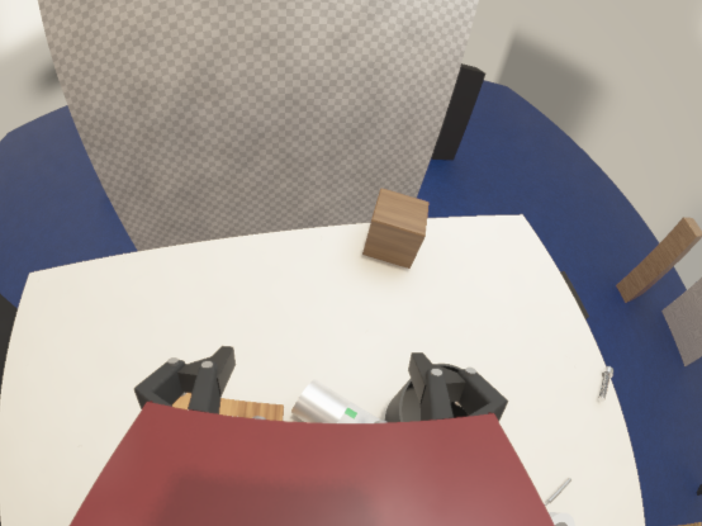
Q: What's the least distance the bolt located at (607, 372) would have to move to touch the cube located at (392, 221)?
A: 29 cm.
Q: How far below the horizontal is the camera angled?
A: 52°.
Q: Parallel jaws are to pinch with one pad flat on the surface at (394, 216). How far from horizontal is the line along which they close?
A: 90°.
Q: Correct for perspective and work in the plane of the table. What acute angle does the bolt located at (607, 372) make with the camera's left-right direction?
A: 51°.
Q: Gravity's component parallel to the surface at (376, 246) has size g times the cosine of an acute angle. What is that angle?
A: 0°.
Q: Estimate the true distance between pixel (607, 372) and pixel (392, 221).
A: 33 cm.
